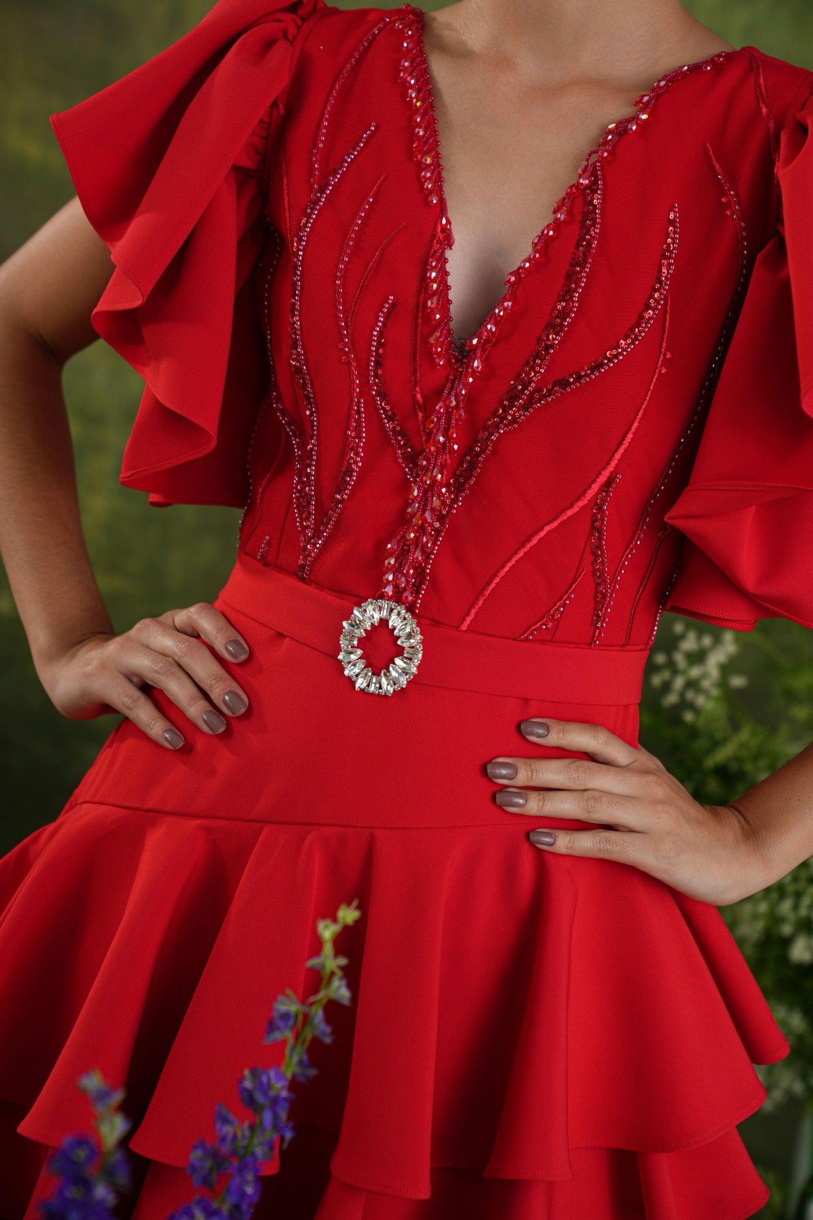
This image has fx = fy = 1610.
**How much jaw opening does the rhinestone buckle at 401,638 require?
Options: 6.5 inches | 4.3 inches | 1.9 inches | 2.9 inches**
1.9 inches

